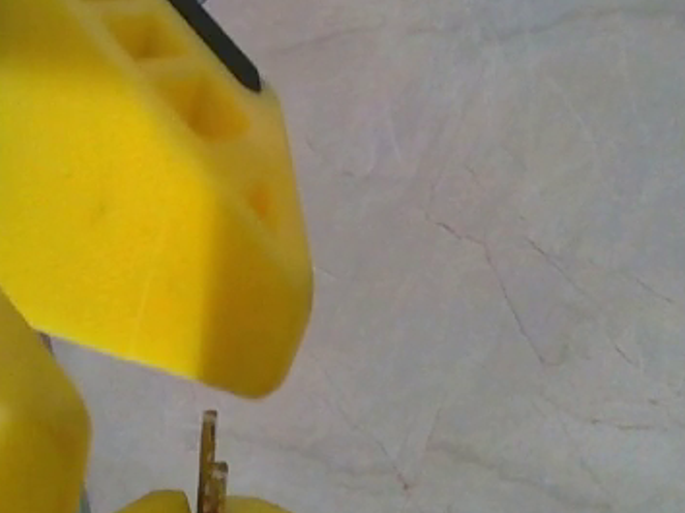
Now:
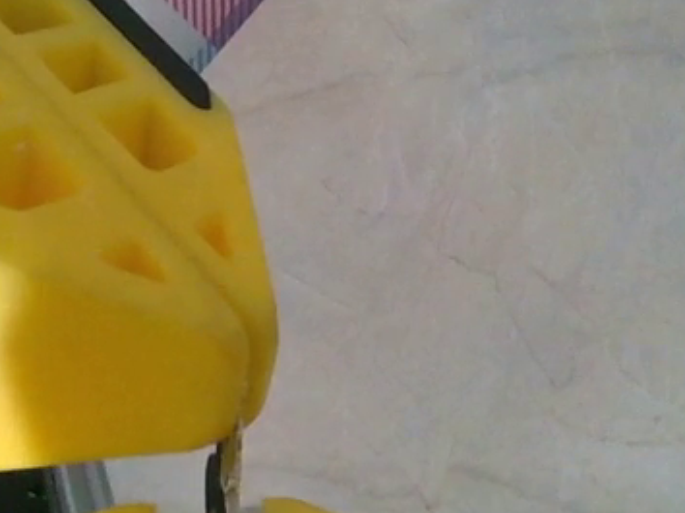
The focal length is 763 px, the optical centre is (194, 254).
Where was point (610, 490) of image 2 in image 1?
[600, 476]
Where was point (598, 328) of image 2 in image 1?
[594, 304]
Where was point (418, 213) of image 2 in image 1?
[408, 177]
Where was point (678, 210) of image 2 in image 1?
out of view
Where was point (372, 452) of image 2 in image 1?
[349, 426]
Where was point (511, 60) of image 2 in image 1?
[512, 18]
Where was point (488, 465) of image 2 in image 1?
[471, 445]
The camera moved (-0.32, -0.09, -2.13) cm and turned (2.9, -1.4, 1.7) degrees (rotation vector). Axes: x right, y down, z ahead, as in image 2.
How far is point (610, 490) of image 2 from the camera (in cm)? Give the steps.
Same point in image 1: (600, 476)
Lens distortion: small
Corrected for the turn = (600, 476) rotated by (-2.9, 1.4, -1.7) degrees = (638, 509)
Shift in x = 638 - 610 = 28 px
Pixels from centre = 638 - 194 = 444 px
Depth = (focal length * move right - pixels from centre * move ahead) / shift = (763 * (-0.32) - 444 * (-2.13)) / 28 = (-244.16 - (-945.72)) / 28 = 701.56 / 28 = 25.1 cm
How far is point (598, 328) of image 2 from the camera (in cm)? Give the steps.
Same point in image 1: (594, 304)
Lens distortion: small
Corrected for the turn = (594, 304) rotated by (-2.9, 1.4, -1.7) degrees = (622, 331)
Shift in x = 622 - 598 = 24 px
Pixels from centre = 622 - 194 = 428 px
Depth = (focal length * move right - pixels from centre * move ahead) / shift = (763 * (-0.32) - 428 * (-2.13)) / 24 = (-244.16 - (-911.64)) / 24 = 667.48 / 24 = 27.8 cm
